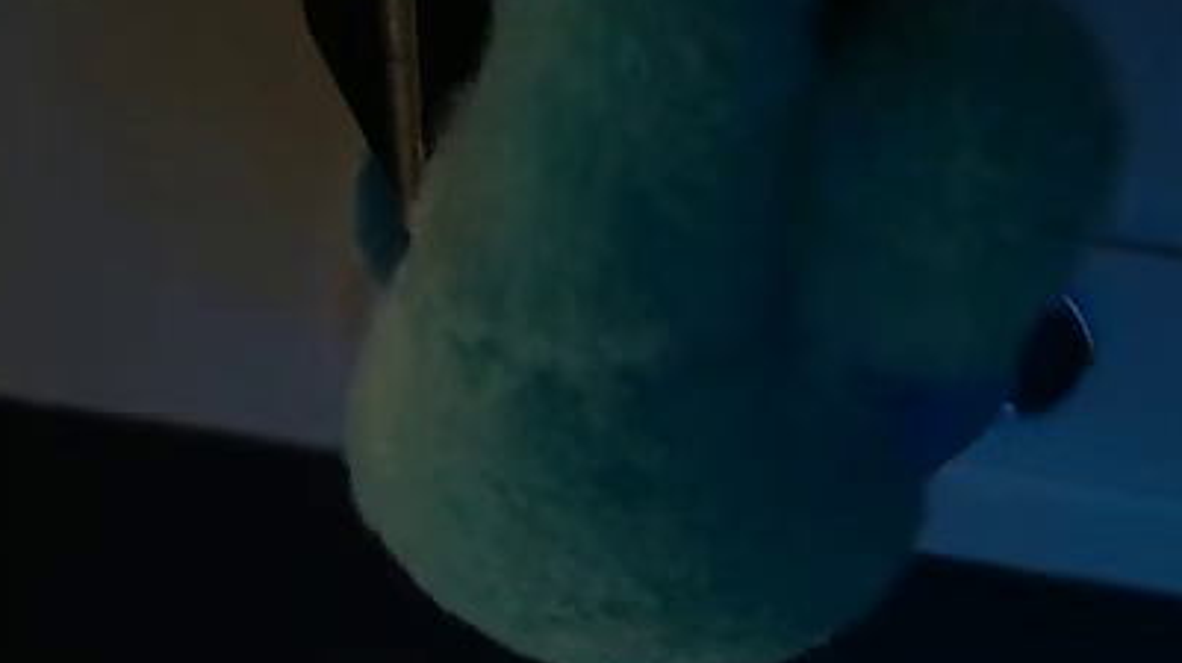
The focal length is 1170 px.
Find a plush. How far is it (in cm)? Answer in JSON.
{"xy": [720, 296], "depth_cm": 6.4}
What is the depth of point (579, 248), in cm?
6.2
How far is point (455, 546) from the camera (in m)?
0.073
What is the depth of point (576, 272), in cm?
6.3
